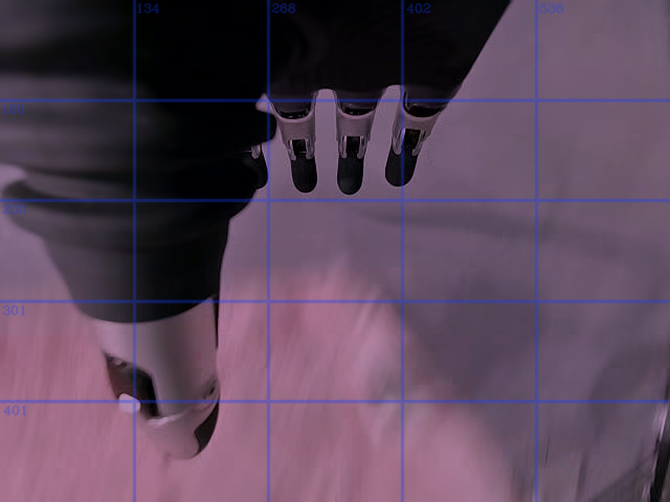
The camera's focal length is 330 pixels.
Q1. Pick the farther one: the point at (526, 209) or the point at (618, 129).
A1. The point at (618, 129)

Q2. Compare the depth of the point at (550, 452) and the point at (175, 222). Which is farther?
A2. The point at (550, 452)

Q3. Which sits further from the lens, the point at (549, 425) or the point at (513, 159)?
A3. The point at (549, 425)

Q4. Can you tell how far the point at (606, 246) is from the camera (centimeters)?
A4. 41.4 cm

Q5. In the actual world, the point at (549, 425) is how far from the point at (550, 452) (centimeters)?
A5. 4.2 cm

